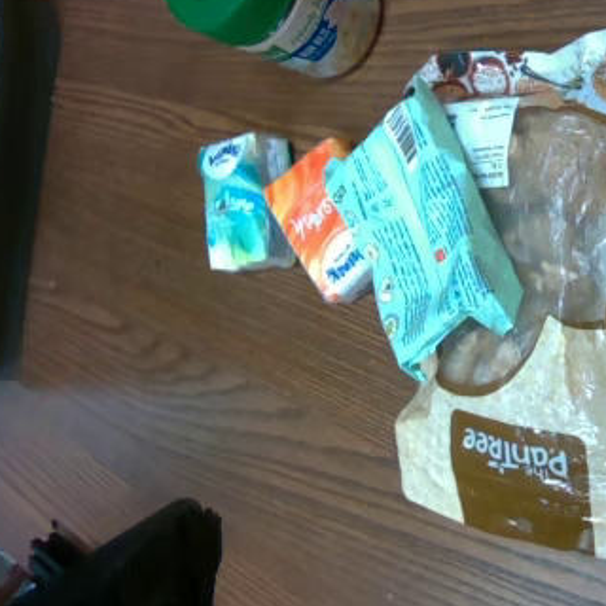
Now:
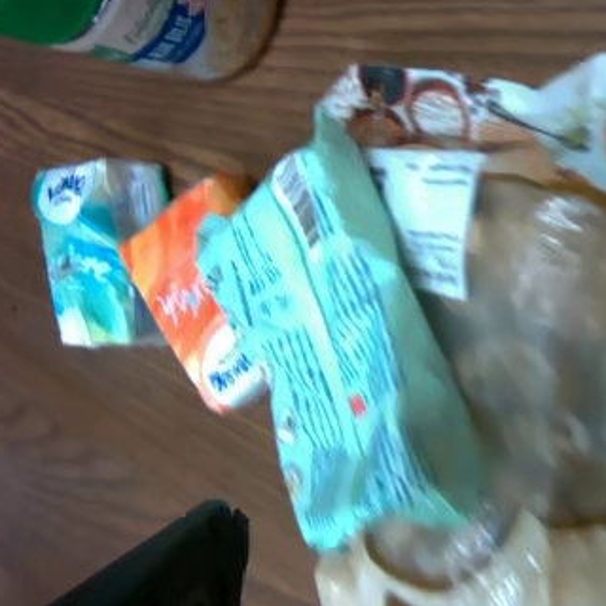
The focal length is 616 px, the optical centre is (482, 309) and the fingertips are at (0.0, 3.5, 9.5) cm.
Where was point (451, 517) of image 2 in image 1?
[502, 316]
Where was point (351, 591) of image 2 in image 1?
[423, 422]
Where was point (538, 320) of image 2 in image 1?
[556, 192]
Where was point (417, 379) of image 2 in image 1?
[479, 232]
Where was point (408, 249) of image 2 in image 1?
[471, 161]
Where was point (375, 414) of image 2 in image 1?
[452, 255]
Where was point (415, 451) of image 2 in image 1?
[479, 271]
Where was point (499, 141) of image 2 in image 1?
[527, 91]
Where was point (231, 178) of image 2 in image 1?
[342, 140]
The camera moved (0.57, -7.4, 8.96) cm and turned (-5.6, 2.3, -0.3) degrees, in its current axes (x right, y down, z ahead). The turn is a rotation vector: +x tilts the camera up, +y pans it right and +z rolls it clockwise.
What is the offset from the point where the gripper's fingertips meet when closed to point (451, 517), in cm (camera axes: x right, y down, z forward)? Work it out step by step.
Same point in image 1: (502, 316)
Lens distortion: small
Without the rotation = (502, 316) rotated by (5.6, -2.3, 0.3) degrees = (477, 256)
Disparity in y = 256 - 517 = -261 px
Pixels from centre = 256 - 309 = -53 px
Depth = (focal length × move down - pixels from centre × move ahead) / disparity = (616 × (-7.4) - (-53) × 8.96) / (-261) = (-4558.4 - (-474.88)) / (-261) = -4083.52 / (-261) = 15.6 cm
Right of the camera = (x - centre x) × depth / focal length = (451 - 482) × 15.6 / 616 = -0.8 cm
Down from the camera = (y - centre y) × depth / focal length = (517 - 309) × 15.6 / 616 = 5.3 cm
Offset = (right, down, depth) - fingertips = (-0.8, 5.3, 15.6) - (0.0, 3.5, 9.5) = (-0.8, 1.8, 6.1) cm
Between the fingers? no
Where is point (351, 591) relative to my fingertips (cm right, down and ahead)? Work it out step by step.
Same point in image 1: (423, 422)
Lens distortion: small
Without the rotation = (423, 422) rotated by (5.6, -2.3, 0.3) degrees = (398, 361)
Disparity in y = 361 - 591 = -230 px
Pixels from centre = 361 - 309 = 52 px
Depth = (focal length × move down - pixels from centre × move ahead) / disparity = (616 × (-7.4) - 52 × 8.96) / (-230) = (-4558.4 - 465.92) / (-230) = -5024.32 / (-230) = 21.8 cm
Right of the camera = (x - centre x) × depth / focal length = (351 - 482) × 21.8 / 616 = -4.6 cm
Down from the camera = (y - centre y) × depth / focal length = (591 - 309) × 21.8 / 616 = 10.0 cm
Offset = (right, down, depth) - fingertips = (-4.6, 10.0, 21.8) - (0.0, 3.5, 9.5) = (-4.6, 6.5, 12.3) cm
Between the fingers? no
